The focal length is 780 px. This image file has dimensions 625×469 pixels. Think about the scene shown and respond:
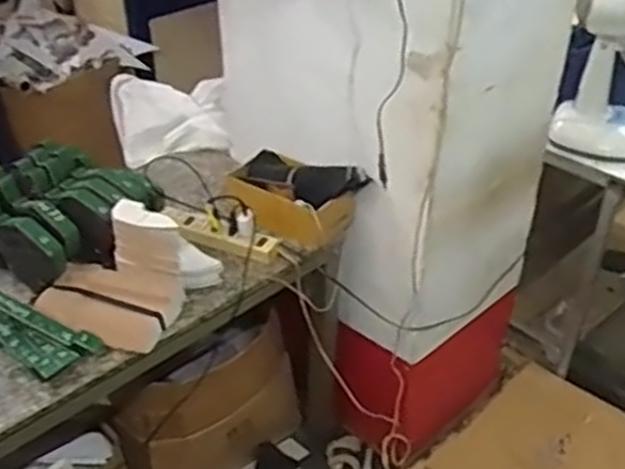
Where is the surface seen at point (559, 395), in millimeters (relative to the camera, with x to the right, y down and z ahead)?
(739, 483, 2319)

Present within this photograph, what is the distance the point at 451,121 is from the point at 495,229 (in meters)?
0.461

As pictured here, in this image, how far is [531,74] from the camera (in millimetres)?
1687

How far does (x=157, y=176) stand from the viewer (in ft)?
6.677

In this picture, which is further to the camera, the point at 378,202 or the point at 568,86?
the point at 568,86

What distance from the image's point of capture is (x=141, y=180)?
1793 millimetres

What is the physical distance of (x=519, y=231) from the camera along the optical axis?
6.635 ft

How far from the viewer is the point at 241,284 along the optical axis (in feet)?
5.548

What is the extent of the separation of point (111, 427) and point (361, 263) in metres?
0.770

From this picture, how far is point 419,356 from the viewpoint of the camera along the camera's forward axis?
198.8 centimetres

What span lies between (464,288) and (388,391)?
380 millimetres

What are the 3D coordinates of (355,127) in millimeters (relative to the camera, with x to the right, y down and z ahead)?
(85, -213, 1550)

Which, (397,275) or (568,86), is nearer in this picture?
(397,275)

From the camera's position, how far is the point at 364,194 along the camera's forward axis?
5.695 ft

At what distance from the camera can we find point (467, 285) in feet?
6.306

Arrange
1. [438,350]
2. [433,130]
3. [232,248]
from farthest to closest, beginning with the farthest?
[438,350], [232,248], [433,130]

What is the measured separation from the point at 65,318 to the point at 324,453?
0.940m

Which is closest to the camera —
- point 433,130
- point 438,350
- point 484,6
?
point 484,6

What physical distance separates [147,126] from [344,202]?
1.011m

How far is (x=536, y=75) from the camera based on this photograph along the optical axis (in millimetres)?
1705

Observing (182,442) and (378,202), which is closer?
(378,202)

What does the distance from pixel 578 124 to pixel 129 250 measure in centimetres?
129.8

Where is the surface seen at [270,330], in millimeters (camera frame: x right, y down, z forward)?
(-111, 256, 2074)
